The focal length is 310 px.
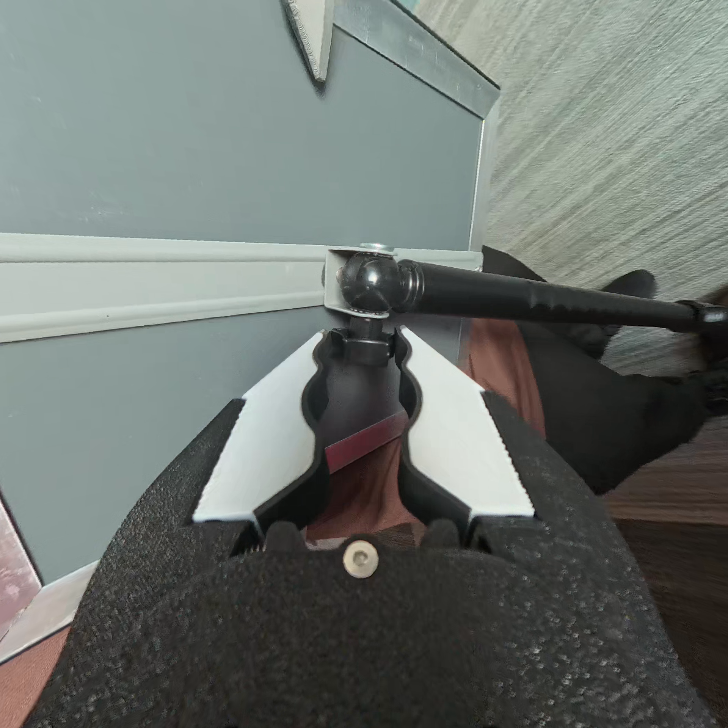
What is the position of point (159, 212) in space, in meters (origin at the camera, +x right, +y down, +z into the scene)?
(-0.067, -0.050, 0.101)

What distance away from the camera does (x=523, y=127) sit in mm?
1064

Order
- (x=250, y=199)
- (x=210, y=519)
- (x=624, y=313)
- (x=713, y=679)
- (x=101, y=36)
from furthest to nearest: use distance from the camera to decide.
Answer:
(x=713, y=679) → (x=624, y=313) → (x=250, y=199) → (x=101, y=36) → (x=210, y=519)

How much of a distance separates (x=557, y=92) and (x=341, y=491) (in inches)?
53.51

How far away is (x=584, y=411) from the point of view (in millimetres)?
329

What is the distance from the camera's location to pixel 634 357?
833 mm

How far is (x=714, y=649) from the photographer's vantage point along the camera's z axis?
2.389 feet

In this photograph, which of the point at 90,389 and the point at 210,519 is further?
the point at 90,389

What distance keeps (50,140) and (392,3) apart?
0.155 meters

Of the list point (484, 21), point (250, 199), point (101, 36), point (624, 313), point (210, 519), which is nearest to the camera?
point (210, 519)

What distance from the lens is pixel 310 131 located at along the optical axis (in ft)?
0.422

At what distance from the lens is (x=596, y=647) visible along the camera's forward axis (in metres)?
0.042

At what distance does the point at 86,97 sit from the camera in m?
0.083

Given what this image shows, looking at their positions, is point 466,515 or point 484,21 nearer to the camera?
point 466,515

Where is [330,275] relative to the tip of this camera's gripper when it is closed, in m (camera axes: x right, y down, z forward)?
(-0.016, -0.028, -0.008)

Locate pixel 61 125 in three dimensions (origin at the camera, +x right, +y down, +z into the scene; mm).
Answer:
(-81, -64, 82)

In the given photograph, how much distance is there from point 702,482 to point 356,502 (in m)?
0.977

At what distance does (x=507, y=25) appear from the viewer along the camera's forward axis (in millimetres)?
1091

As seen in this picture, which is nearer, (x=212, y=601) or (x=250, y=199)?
(x=212, y=601)

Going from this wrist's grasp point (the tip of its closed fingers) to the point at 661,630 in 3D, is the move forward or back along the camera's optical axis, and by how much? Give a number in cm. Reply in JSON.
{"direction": "back", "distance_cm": 10.4}

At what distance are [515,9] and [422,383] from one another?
1.651 meters

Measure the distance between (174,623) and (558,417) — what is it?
1.172 ft

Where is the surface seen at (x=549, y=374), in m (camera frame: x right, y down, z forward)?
(0.203, 0.011, 0.333)

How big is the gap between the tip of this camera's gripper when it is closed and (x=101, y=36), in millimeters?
124

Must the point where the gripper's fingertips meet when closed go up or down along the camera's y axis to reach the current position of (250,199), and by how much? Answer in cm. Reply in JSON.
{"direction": "up", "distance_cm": 5.0}

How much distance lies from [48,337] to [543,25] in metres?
1.566

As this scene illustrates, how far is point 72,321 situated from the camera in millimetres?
92
